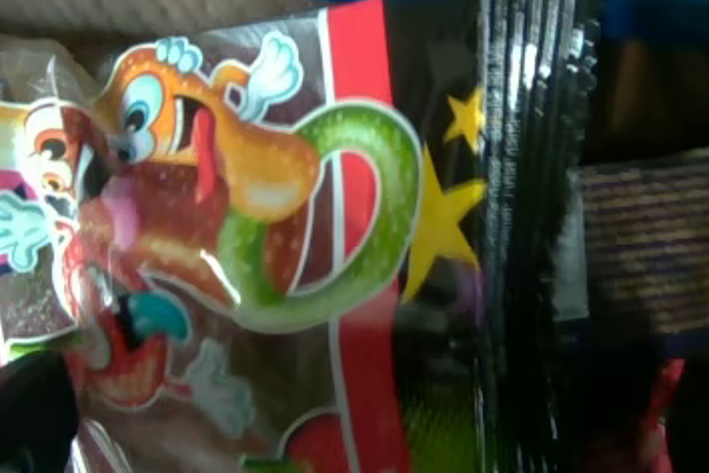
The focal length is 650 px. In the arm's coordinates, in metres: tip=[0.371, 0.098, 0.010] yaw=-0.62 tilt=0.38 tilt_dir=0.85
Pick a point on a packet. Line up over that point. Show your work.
Packet: pixel (291, 289)
Going straight down, the gripper lands at: (358, 388)
Offset right in the picture ≈ -0.009 m
Offset up in the picture ≈ 0.019 m
Picture right, in the arm's axes = (cos(yaw), sin(yaw)) = (cos(-0.62), sin(-0.62)) = (0.814, -0.581)
Picture up, in the arm's axes = (-sin(yaw), cos(yaw)) = (0.581, 0.814)
Move = offset right × picture right + offset up × picture up = -0.009 × (0.814, -0.581) + 0.019 × (0.581, 0.814) = (0.004, 0.021) m
Target = tip + move = (0.371, 0.098) + (0.004, 0.021) = (0.375, 0.119) m
Distance to move = √(0.004² + 0.021²) = 0.021 m
Lined up before the move (within 0.02 m)? 0.021 ≥ 0.02, so no
